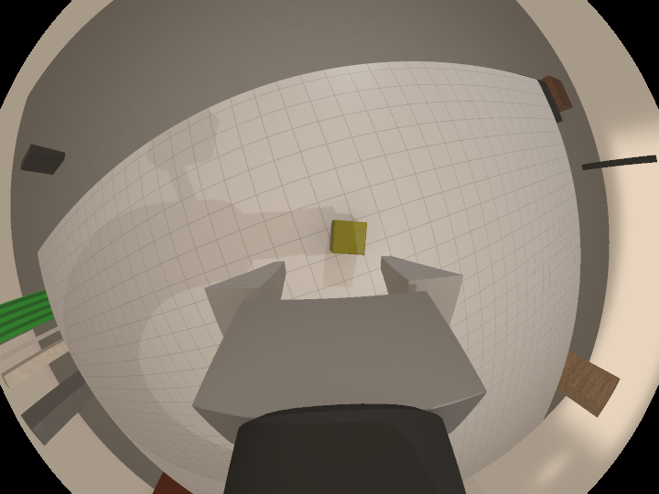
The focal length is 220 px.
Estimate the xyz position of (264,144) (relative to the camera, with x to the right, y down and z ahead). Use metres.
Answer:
(-0.071, -0.112, 0.216)

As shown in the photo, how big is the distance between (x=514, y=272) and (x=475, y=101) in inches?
10.63

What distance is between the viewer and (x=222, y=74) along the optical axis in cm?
95.3

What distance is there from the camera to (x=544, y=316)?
285mm

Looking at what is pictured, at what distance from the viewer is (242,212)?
222mm

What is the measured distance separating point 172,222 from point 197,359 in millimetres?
180

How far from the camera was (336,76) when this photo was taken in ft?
0.70

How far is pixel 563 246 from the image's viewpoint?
0.28m

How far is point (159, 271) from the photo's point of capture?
218 mm

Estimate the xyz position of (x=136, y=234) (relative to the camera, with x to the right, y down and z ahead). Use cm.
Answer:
(-24.8, -1.6, 21.0)

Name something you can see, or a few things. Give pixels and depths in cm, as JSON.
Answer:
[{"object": "block", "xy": [348, 237], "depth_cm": 20.3}]

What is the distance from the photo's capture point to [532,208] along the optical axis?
0.840 feet

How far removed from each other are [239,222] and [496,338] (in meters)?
0.41

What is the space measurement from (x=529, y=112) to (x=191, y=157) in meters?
0.56

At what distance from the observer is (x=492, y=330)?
0.881 feet

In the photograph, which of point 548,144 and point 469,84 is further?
point 548,144

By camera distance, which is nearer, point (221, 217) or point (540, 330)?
point (221, 217)

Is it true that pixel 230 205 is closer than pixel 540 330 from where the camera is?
Yes
